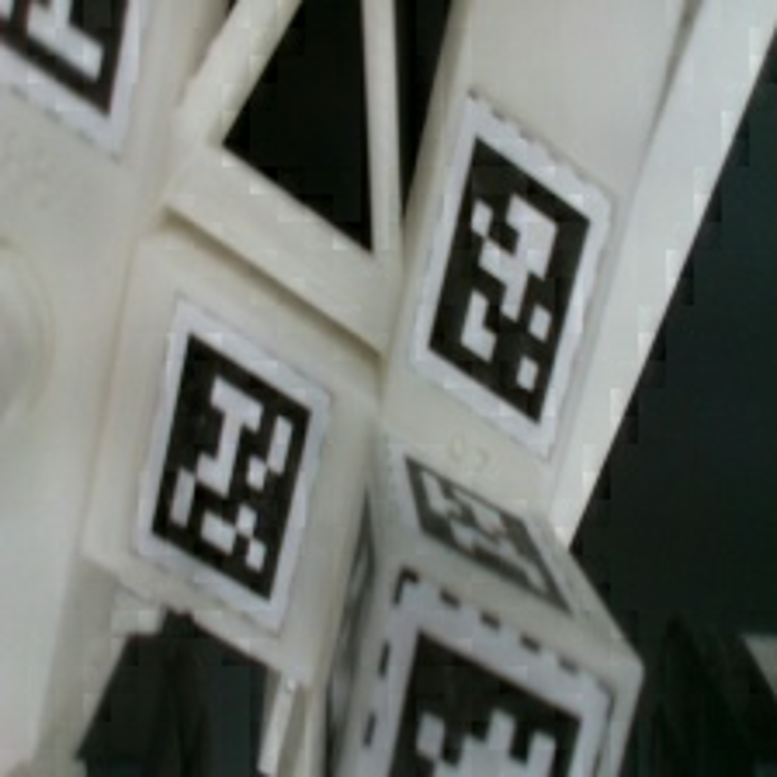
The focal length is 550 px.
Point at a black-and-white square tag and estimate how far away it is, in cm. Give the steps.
Pixel: (237, 431)
Edges: (154, 450), (311, 482)
Apparent span = sqrt((311 - 154)^2 + (482 - 450)^2) = 160 px
Actual span: about 2.5 cm
Distance = focal length * actual span / apparent span = 550 * 2.5 / 160 = 8.6 cm
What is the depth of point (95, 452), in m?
0.09
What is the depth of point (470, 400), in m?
0.09
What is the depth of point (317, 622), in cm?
9.3
